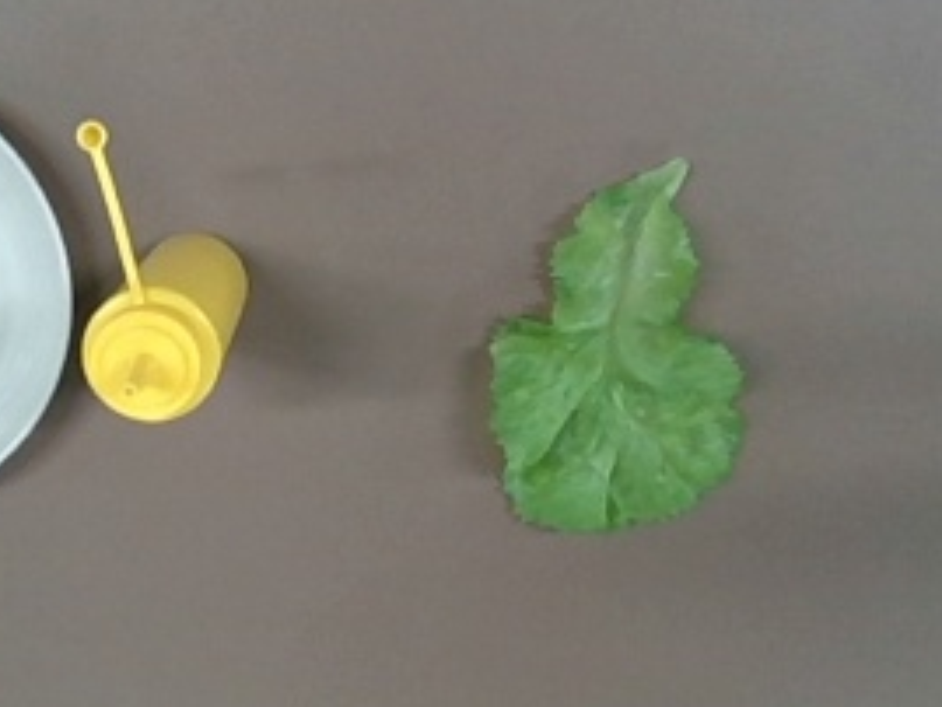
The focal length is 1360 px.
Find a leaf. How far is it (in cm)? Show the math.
Location: (614, 397)
Edge pixels: (571, 237), (649, 520)
Apparent size = √((649 − 571)² + (520 − 237)²) = 294 px
Physical size ≈ 13.5 cm
Distance = focal length × physical size ÷ apparent size = 1360 × 13.5 ÷ 294 = 62.4 cm
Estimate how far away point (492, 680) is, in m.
0.645
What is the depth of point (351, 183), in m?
0.594
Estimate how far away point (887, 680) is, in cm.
64.5
